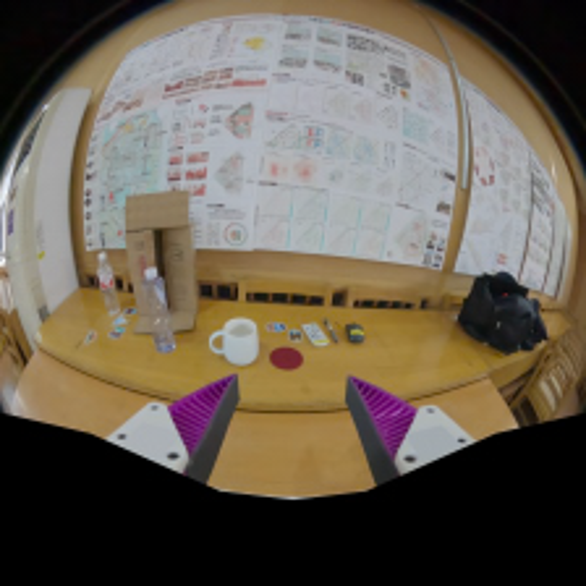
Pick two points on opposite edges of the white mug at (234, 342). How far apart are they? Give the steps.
Real size ~ 10.6 cm
Opposite edges: (234, 320), (234, 362)
Size in pixels = 362 - 320 = 42 px
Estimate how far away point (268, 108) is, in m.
0.584
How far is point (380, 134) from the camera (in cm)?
63.4
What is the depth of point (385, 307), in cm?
97.7
